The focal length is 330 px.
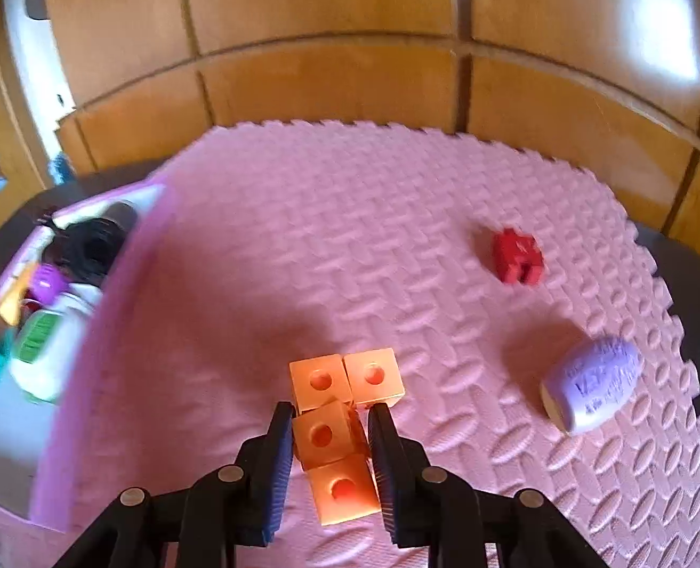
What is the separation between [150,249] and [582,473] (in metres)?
0.32

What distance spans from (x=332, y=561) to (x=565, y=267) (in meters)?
0.24

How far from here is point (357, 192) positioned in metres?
0.28

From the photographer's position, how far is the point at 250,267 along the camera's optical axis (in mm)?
213

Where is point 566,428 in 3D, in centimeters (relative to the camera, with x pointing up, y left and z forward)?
(-6.3, -10.3, 11.8)

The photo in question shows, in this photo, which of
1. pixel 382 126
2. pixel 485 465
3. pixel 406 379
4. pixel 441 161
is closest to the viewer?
pixel 485 465

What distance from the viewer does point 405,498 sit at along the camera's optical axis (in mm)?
64

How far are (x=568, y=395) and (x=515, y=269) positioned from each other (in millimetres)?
92

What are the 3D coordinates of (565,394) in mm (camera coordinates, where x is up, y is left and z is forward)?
(-46, -99, 119)

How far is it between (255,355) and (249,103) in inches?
16.52

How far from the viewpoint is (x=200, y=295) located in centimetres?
19.6

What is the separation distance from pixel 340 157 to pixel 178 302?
221 mm

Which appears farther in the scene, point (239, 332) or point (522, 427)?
point (239, 332)

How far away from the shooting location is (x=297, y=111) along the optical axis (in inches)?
16.74

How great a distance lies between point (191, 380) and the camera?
0.502 feet

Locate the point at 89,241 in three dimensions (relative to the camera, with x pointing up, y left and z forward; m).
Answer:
(0.038, 0.187, 0.182)

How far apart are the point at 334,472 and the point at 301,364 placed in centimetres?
4.1

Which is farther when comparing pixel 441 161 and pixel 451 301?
pixel 441 161

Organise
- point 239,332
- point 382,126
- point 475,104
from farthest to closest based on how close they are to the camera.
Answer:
1. point 382,126
2. point 475,104
3. point 239,332

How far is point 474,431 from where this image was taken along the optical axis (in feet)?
0.44

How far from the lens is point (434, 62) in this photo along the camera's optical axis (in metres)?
0.33

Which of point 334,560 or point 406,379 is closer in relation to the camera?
point 334,560

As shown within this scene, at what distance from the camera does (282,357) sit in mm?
164
